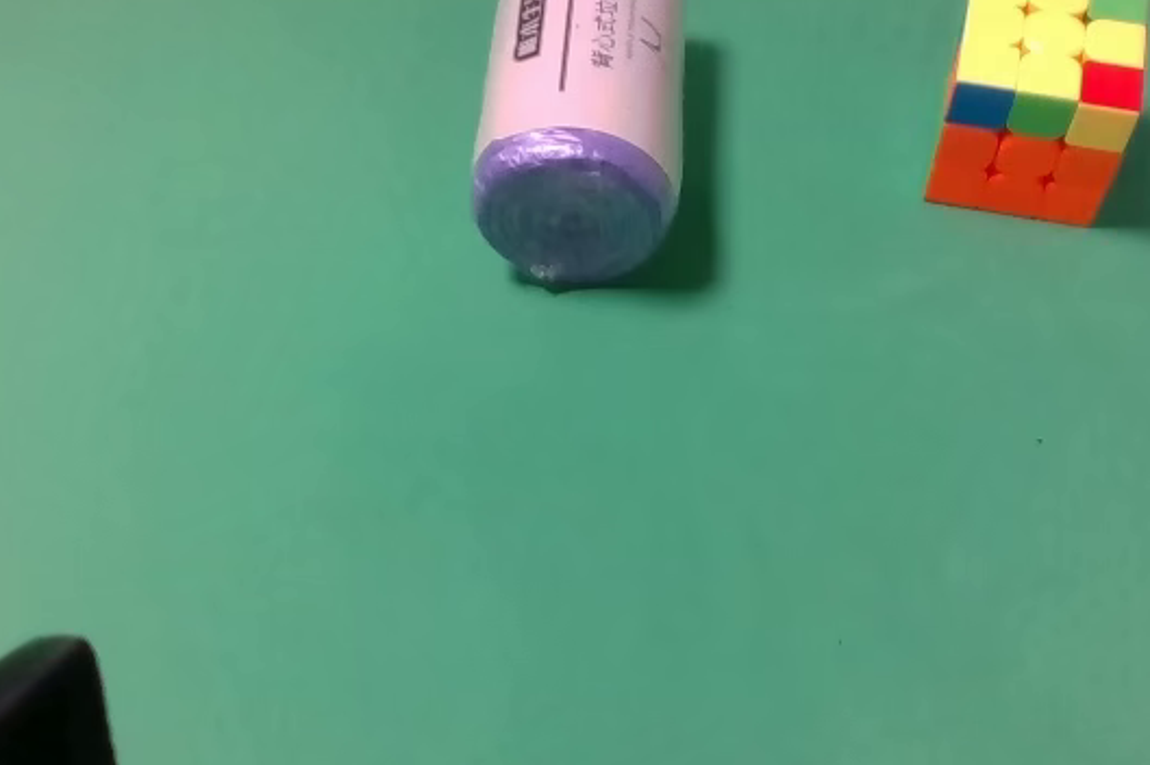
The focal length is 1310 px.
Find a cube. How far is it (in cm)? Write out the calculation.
Pixel: (1046, 85)
Endpoints: (952, 76), (1137, 116)
Apparent span = sqrt((1137 - 952)**2 + (116 - 76)**2) = 189 px
True span ~ 5.5 cm
Depth = focal length * true span / apparent span = 1310 * 5.5 / 189 = 38.1 cm
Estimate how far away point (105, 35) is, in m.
0.486
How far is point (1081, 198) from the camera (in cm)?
42.4
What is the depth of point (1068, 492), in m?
0.388
